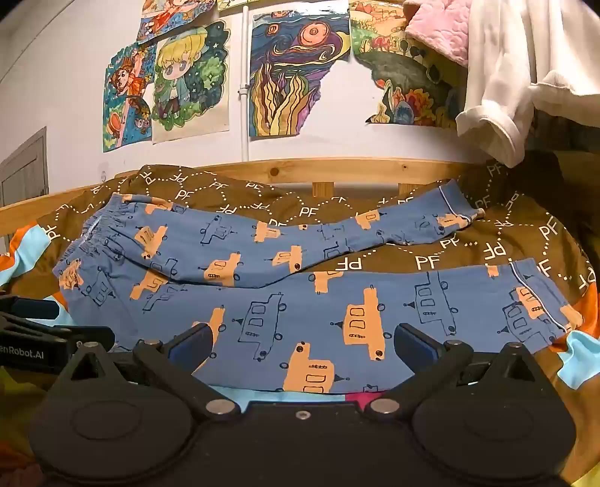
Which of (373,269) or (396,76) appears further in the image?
(396,76)

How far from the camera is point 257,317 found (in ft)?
0.997

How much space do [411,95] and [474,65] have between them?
236 mm

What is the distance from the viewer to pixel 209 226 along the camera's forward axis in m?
0.457

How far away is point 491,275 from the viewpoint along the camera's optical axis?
284 mm

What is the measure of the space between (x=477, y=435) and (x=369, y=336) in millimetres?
238

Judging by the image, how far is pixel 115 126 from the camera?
0.692 metres

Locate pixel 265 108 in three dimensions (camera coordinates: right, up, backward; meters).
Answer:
(-0.098, 0.372, -0.620)

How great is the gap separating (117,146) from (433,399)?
1006 millimetres

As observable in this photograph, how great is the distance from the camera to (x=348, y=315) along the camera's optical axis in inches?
11.66

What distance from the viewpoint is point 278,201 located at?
56.6 cm

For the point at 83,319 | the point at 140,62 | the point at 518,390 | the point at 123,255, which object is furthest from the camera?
the point at 140,62

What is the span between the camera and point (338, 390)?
8.22 inches

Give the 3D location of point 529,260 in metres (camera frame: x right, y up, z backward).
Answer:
(0.279, -0.003, -0.264)

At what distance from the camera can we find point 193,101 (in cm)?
63.6

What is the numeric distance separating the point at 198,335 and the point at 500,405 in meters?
0.114

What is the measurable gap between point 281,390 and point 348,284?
157 mm

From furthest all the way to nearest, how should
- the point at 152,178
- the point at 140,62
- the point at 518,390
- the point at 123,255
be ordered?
the point at 140,62 > the point at 152,178 > the point at 123,255 > the point at 518,390

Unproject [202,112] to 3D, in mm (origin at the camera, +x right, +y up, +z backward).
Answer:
(-275, 392, -643)

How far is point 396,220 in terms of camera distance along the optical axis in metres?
0.471

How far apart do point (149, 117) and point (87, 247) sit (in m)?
0.547

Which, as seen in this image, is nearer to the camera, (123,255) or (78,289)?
(78,289)

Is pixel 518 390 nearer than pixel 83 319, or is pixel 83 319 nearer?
pixel 518 390
